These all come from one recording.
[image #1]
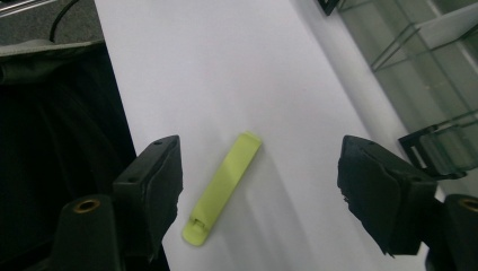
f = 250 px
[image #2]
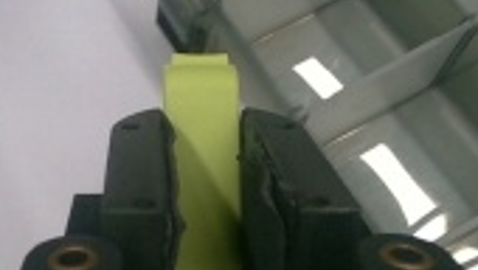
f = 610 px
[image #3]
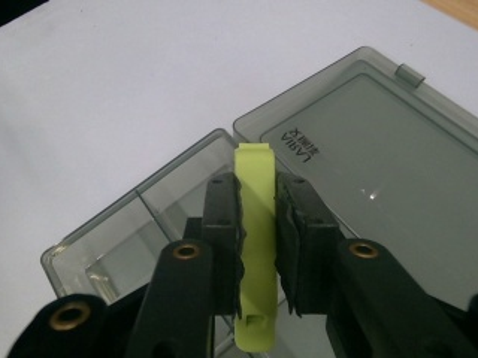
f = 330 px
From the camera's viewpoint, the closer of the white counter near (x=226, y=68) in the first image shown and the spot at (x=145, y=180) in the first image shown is the spot at (x=145, y=180) in the first image shown.
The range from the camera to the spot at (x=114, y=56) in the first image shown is 163 millimetres.
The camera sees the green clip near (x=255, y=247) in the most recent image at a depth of 87 millimetres.
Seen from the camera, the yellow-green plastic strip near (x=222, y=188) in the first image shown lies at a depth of 129 millimetres.
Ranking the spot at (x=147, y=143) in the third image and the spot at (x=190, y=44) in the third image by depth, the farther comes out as the spot at (x=190, y=44) in the third image.
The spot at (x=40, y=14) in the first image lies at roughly 916 millimetres from the camera.
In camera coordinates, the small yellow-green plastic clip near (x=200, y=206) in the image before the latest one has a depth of 90 millimetres.
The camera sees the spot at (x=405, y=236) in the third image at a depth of 199 millimetres.
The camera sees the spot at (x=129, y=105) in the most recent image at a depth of 269 millimetres.
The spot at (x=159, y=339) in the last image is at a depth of 46 millimetres.
